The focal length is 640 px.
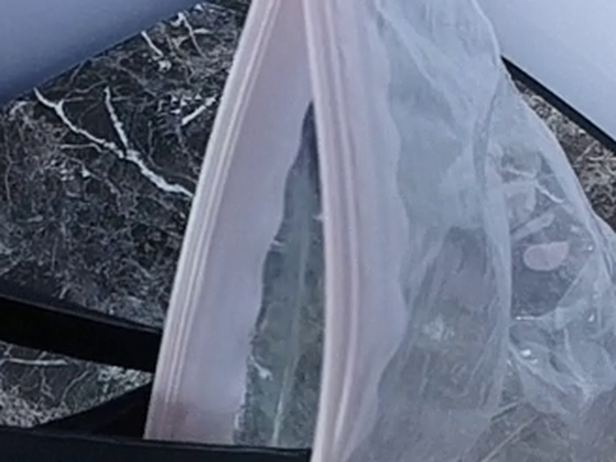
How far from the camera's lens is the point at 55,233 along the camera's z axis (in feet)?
1.499

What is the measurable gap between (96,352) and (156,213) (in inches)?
13.64

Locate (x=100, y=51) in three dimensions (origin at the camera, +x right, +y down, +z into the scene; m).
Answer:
(-0.217, -0.188, 0.633)

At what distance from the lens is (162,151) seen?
50.3 cm

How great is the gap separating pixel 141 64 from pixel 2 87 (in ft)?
0.488

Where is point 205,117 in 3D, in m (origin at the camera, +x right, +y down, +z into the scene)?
(-0.085, -0.094, 0.525)

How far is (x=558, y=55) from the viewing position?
0.542 m

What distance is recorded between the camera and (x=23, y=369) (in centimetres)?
39.5

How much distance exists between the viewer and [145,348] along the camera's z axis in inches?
5.38

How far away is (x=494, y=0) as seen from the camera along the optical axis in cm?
56.8

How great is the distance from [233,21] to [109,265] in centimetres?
28.6

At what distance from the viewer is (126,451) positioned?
0.078m

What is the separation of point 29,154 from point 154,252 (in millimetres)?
157

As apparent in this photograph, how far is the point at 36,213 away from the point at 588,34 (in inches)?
18.86

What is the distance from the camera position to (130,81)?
551 mm

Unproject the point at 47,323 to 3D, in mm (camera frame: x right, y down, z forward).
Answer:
(-53, 19, 124)

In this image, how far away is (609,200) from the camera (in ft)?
1.575
